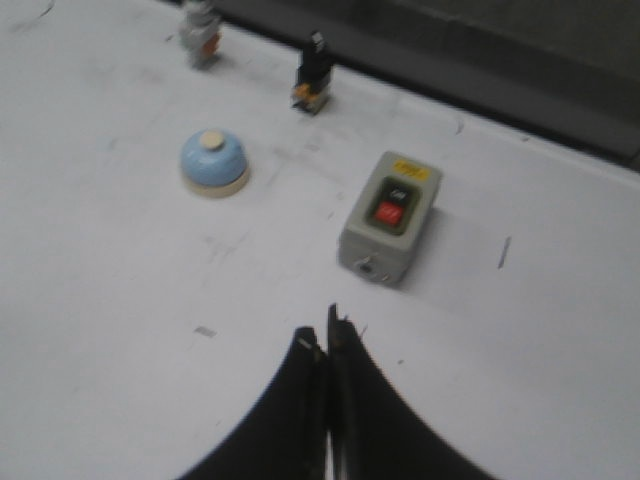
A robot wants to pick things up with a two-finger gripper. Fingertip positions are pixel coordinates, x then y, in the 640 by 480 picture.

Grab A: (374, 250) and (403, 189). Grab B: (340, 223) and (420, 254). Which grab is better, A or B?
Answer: B

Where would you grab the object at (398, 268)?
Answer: [[347, 201], [432, 237]]

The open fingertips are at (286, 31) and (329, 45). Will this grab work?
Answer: No

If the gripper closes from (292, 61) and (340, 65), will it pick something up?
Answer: Yes

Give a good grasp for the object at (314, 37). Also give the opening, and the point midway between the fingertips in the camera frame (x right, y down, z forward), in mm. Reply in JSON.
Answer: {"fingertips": [[289, 62], [342, 68]], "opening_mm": 53, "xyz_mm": [-1, -162, 491]}

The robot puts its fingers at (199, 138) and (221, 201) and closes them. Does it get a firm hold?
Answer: Yes

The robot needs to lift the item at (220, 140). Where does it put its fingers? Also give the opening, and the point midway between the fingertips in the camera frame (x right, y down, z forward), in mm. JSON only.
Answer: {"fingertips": [[173, 164], [254, 170]], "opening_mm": 73, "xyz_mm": [-93, -56, 448]}

